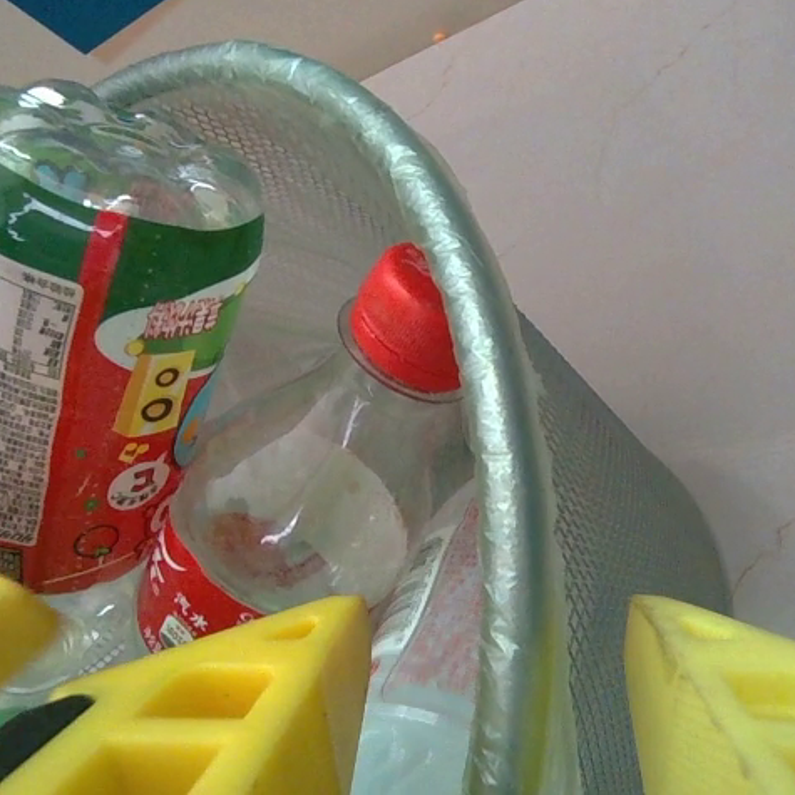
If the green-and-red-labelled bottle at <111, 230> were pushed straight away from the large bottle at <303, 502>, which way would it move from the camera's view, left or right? left
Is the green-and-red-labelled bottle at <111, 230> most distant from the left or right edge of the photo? right
